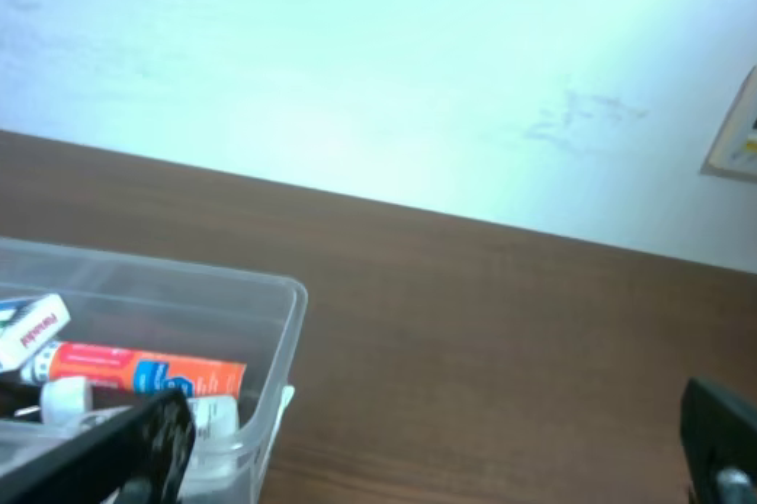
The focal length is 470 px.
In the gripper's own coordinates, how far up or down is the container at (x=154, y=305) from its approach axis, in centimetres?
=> down: 10.3 cm
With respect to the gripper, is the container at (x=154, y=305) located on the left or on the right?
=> left
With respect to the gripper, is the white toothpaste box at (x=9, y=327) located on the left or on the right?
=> left
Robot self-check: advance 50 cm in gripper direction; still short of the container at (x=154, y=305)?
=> no
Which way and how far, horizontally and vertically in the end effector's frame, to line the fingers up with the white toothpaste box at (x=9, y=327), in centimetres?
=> left: 24.3 cm, down: 9.1 cm
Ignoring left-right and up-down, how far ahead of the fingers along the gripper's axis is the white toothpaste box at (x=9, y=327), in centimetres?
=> around 15.7 cm
